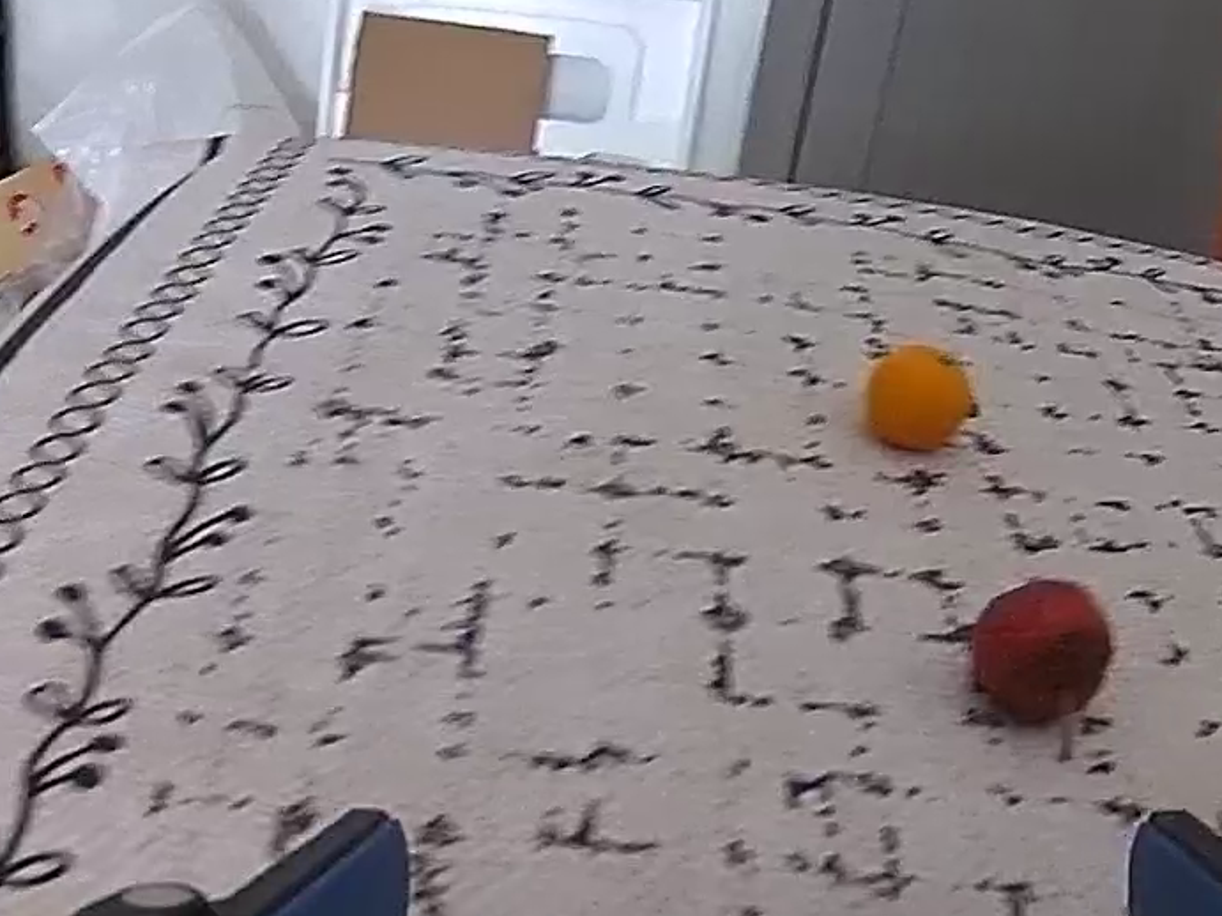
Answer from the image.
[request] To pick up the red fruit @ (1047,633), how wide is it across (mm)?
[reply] 26 millimeters
